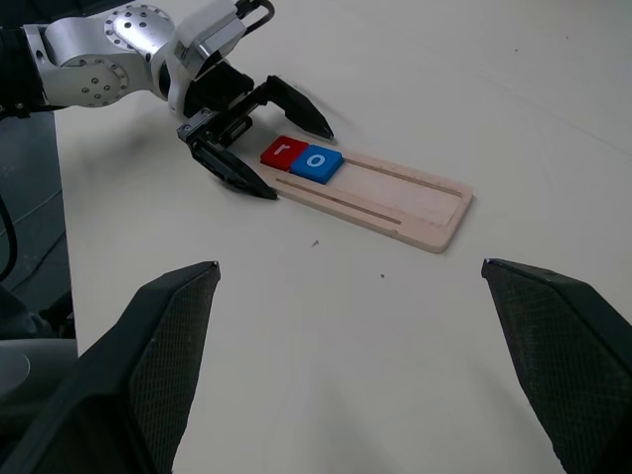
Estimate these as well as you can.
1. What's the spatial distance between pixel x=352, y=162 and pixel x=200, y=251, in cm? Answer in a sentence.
The distance from pixel x=352, y=162 to pixel x=200, y=251 is 14.4cm.
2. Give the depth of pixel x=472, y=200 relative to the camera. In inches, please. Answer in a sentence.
Pixel x=472, y=200 is at a depth of 11.4in.
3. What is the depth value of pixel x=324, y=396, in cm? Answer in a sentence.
The range from the camera to pixel x=324, y=396 is 21.6cm.
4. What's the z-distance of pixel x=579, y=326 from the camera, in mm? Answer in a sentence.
In this image, the depth of pixel x=579, y=326 is roughly 67mm.
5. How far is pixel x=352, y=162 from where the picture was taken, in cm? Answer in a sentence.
From where the picture was taken, pixel x=352, y=162 is about 33.0cm away.
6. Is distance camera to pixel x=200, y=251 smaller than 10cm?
Nope.
